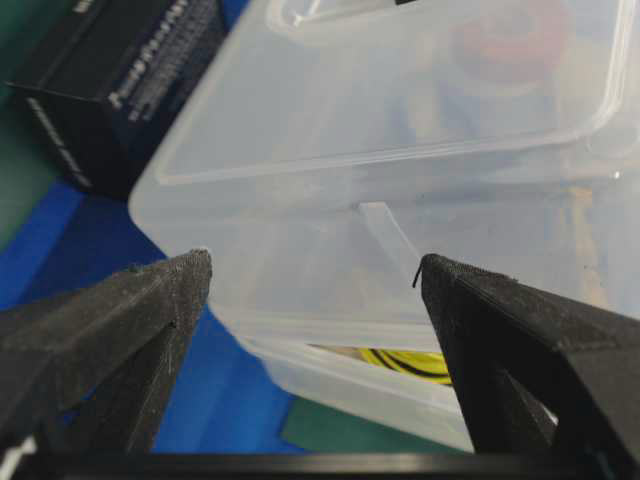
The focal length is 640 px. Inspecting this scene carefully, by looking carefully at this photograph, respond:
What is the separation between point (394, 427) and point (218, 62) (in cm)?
25.0

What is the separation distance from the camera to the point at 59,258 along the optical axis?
1.258 feet

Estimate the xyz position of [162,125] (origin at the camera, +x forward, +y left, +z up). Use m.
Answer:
(0.376, 0.087, 0.065)

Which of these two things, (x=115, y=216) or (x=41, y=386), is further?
(x=115, y=216)

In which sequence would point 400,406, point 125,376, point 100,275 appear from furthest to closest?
point 100,275 → point 400,406 → point 125,376

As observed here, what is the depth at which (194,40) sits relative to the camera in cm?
39.2

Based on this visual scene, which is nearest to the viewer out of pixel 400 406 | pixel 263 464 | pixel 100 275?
pixel 263 464

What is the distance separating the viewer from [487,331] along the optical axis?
0.388ft

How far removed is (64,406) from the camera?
91mm

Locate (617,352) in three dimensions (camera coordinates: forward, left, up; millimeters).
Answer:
(91, -44, -17)

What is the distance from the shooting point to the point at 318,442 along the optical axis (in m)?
0.31

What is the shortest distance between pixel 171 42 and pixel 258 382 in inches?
7.82

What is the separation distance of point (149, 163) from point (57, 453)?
301 millimetres

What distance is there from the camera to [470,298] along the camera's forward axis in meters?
0.13

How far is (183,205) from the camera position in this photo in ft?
1.17

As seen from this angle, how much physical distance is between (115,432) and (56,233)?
0.963 ft

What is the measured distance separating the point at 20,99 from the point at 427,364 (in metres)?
0.24

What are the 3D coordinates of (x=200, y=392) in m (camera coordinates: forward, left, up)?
(0.331, 0.056, -0.082)

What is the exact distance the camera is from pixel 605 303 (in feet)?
1.04

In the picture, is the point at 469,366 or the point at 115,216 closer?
the point at 469,366

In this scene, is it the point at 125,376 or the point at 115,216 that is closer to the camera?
the point at 125,376

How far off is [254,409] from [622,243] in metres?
0.20

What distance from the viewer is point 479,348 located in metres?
0.13
